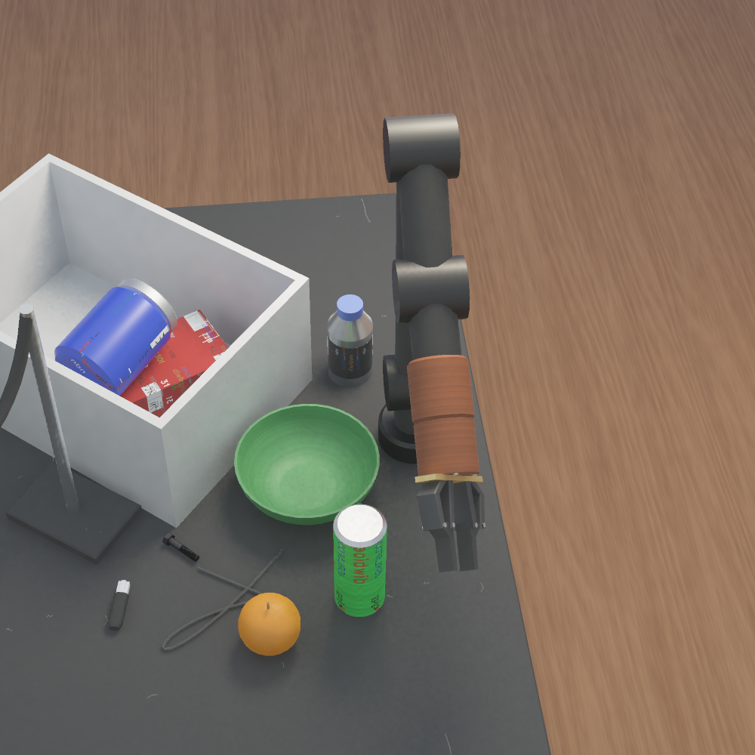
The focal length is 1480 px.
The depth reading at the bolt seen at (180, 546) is 159 cm.
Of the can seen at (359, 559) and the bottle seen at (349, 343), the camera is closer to the can.
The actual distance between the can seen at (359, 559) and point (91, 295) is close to 59 cm.
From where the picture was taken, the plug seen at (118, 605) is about 153 cm away.
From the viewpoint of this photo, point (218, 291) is 173 cm away.
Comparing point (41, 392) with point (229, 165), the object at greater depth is point (229, 165).
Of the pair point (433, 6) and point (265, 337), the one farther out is point (433, 6).
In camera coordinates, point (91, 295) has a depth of 184 cm.
